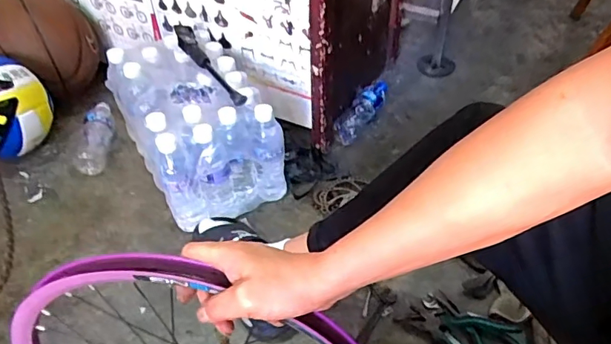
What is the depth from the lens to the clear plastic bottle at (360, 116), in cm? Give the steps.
Edges: (385, 81), (339, 142)
Real span parallel to the image plane ~ 18.8 cm
Apparent span = sqrt((385 - 339)**2 + (142 - 81)**2) = 76 px
Focal length ~ 490 px
Depth = focal length * real span / apparent span = 490 * 18.8 / 76 = 121.2 cm
